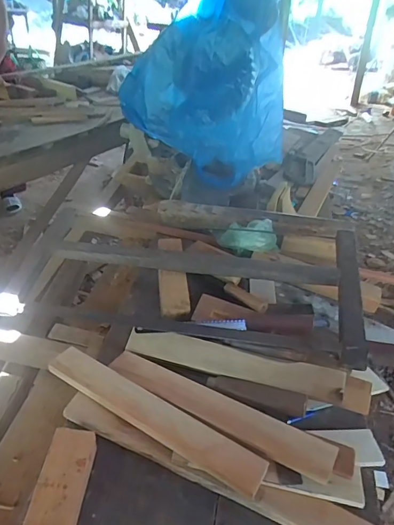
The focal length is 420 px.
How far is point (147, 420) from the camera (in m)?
0.54
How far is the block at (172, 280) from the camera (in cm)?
75.7
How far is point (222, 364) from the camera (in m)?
0.61
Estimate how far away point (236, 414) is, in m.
0.55
